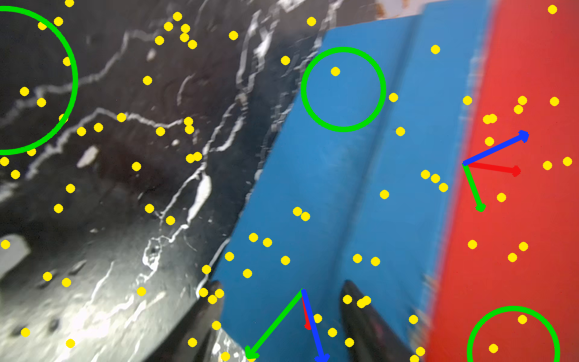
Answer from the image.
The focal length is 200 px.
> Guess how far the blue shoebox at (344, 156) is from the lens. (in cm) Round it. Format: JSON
{"estimate_cm": 13}
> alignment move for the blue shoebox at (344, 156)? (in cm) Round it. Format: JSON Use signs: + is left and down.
{"left_cm": -4, "down_cm": -4}
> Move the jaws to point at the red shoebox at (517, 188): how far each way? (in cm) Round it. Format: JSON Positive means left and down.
{"left_cm": -10, "down_cm": -5}
